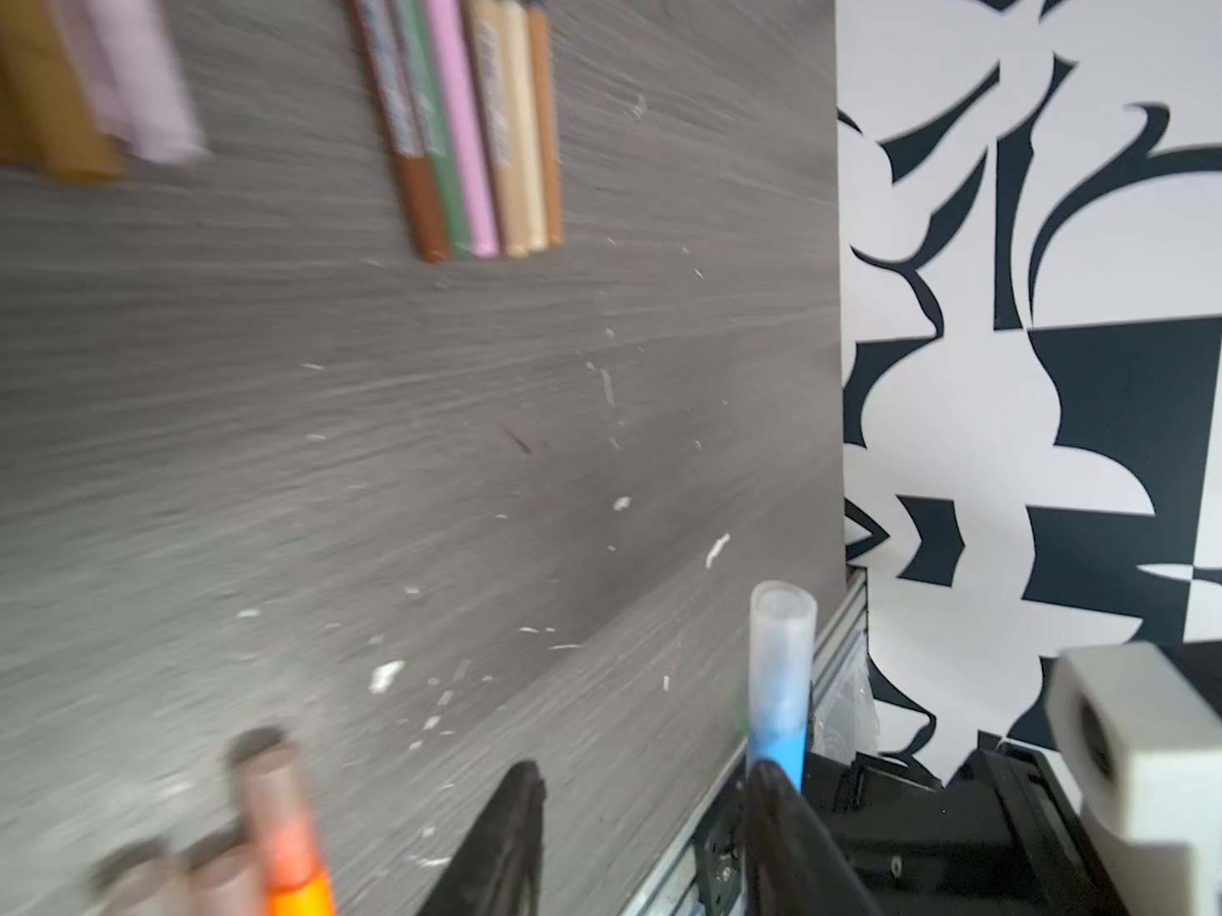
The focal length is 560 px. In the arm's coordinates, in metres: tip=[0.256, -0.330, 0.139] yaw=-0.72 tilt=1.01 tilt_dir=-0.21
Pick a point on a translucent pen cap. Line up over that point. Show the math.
Translucent pen cap: pixel (278, 813)
Going straight down, the gripper lands at: (290, 649)
Offset right in the image ~ -0.008 m
Offset up in the image ~ -0.040 m
Image right, in the arm's axes = (cos(yaw), sin(yaw)) = (cos(-0.72), sin(-0.72)) = (0.752, -0.659)
Image up, in the arm's axes = (-sin(yaw), cos(yaw)) = (0.659, 0.752)
Move = offset right * image right + offset up * image up = -0.008 * (0.752, -0.659) + (-0.040) * (0.659, 0.752) = (-0.032, -0.025) m
Goal = tip + move = (0.256, -0.330) + (-0.032, -0.025) = (0.224, -0.355) m
Distance to move = sqrt((-0.032)**2 + (-0.025)**2) = 0.041 m
Lined up to begin with (within 0.02 m)? 0.041 >= 0.02, so no
